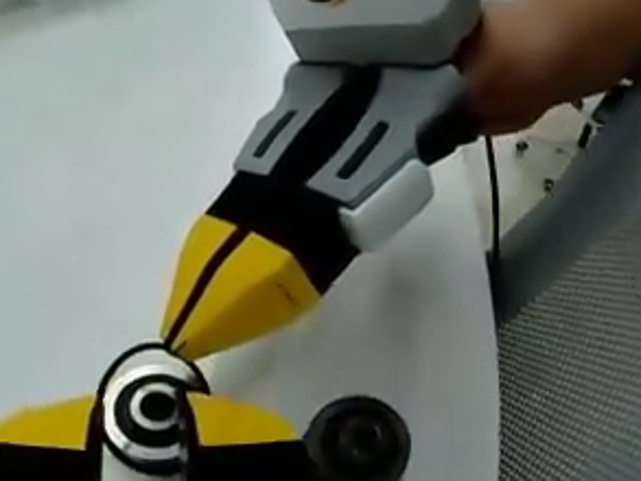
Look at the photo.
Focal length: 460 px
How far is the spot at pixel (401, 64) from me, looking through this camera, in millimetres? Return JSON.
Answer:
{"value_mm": 164}
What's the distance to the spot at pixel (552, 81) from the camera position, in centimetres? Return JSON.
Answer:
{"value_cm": 18.9}
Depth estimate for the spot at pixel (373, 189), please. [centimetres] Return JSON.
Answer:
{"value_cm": 14.3}
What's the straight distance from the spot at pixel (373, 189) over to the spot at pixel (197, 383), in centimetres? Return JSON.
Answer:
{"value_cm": 9.2}
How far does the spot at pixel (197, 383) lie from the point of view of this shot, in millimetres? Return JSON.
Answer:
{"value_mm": 162}
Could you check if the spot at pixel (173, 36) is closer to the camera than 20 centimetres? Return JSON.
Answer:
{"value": false}
